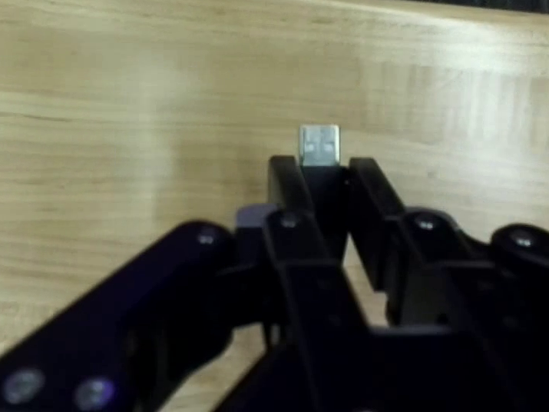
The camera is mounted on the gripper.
Hey, how wide's the usb, in centimetres?
Answer:
1.2 centimetres.
Work out how far the usb is from the camera's viewpoint.
[a] 16.9 centimetres
[b] 27.4 centimetres
[c] 44.3 centimetres
[d] 71.7 centimetres
Answer:
a
